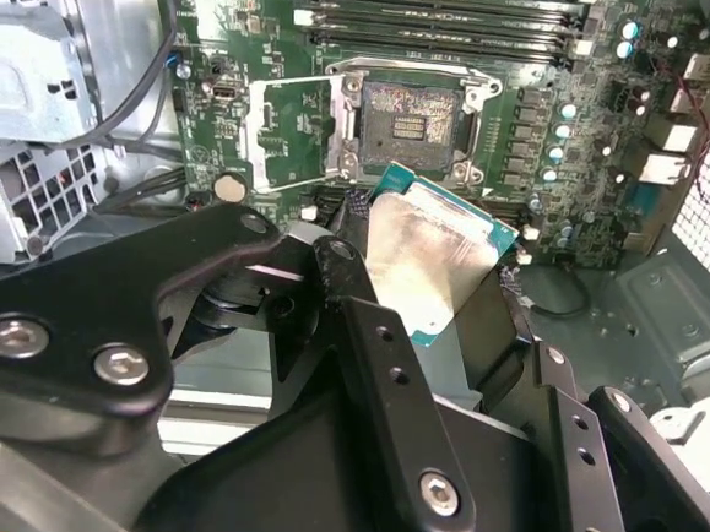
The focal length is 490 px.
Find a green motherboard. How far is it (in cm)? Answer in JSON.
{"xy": [513, 96], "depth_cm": 28.5}
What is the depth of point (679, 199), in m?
0.285
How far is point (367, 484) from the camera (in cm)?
6.6
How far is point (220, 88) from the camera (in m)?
0.274
